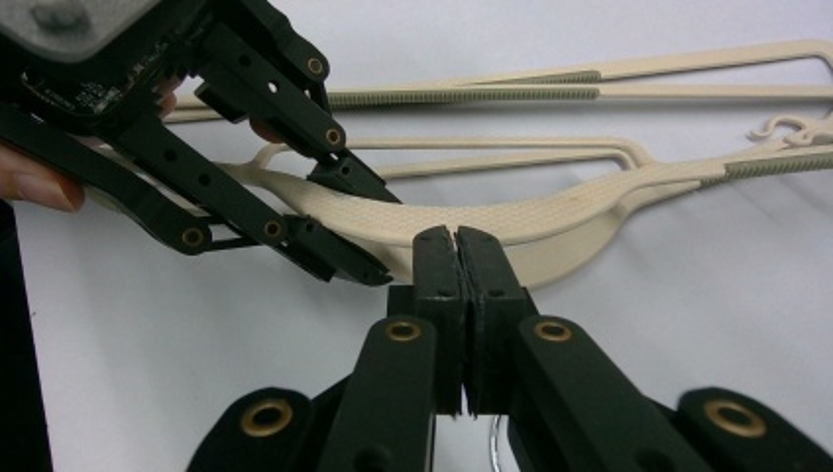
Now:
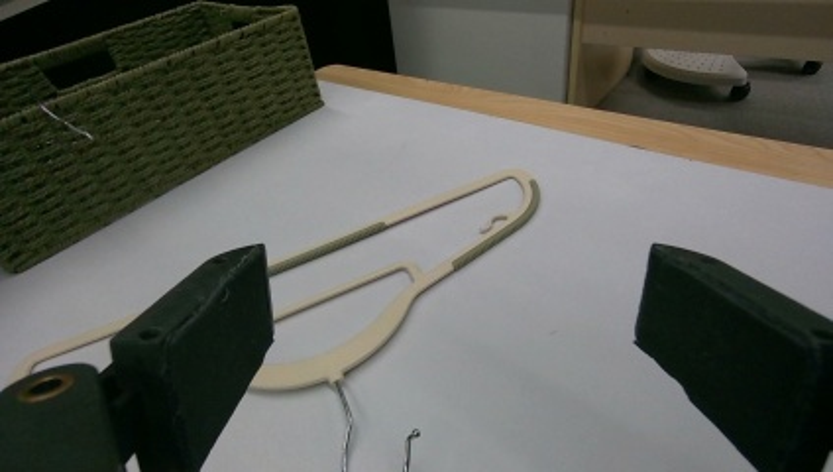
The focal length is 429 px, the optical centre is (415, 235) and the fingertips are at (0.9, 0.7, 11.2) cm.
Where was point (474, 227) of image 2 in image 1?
[741, 125]
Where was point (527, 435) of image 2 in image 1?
out of view
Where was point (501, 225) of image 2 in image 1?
[790, 137]
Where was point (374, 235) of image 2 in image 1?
[577, 86]
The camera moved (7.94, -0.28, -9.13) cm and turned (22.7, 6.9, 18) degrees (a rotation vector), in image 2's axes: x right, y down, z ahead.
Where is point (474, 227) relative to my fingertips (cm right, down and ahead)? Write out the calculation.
In image 1: (741, 125)
Lens distortion: small
Without the rotation = (741, 125) rotated by (-22.7, -6.9, -18) degrees = (633, 221)
Shift in x = 633 - 474 = 159 px
Pixels from centre = 633 - 415 = 218 px
Depth = (focal length * move right - pixels from centre * move ahead) / shift = (429 * 7.94 - 218 * (-9.13)) / 159 = (3406.26 - (-1990.34)) / 159 = 5396.6 / 159 = 33.9 cm
Right of the camera = (x - centre x) * depth / focal length = (474 - 415) * 33.9 / 429 = 4.7 cm
Down from the camera = (y - centre y) * depth / focal length = (227 - 235) * 33.9 / 429 = -0.6 cm
From the fingertips = (right, down, depth) - fingertips = (4.7, -0.6, 33.9) - (0.9, 0.7, 11.2) = (3.8, -1.3, 22.7) cm
If I closed now, would that point be between the fingertips? no
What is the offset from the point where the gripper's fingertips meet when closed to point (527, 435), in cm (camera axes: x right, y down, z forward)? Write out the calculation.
In image 1: out of view, so can't triangulate
Estimated depth: about 21.0 cm
Right of the camera = (x - centre x) * depth / focal length = (527 - 415) * 21.0 / 429 = 5.5 cm
Down from the camera = (y - centre y) * depth / focal length = (435 - 235) * 21.0 / 429 = 9.8 cm
From the fingertips = (right, down, depth) - fingertips = (5.5, 9.8, 21.0) - (0.9, 0.7, 11.2) = (4.6, 9.1, 9.8) cm
If I closed now, would that point be between the fingertips? no
